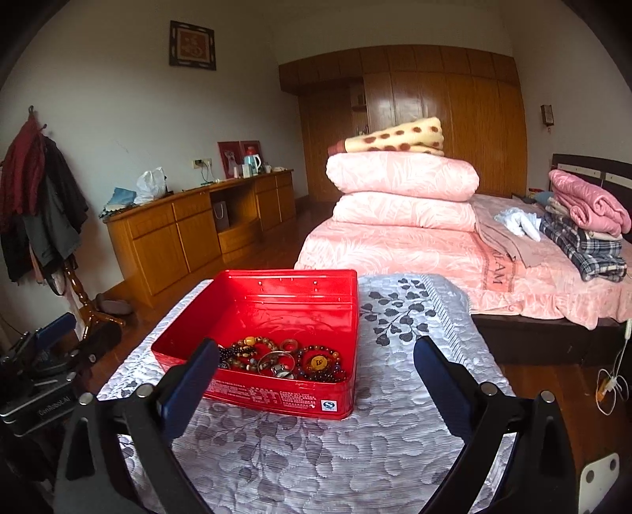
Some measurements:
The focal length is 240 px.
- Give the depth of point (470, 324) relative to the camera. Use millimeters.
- 322 millimeters
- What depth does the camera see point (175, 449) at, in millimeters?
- 175 millimeters
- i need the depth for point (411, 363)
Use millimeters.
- 277 millimeters
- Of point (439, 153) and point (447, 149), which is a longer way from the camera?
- Point (447, 149)
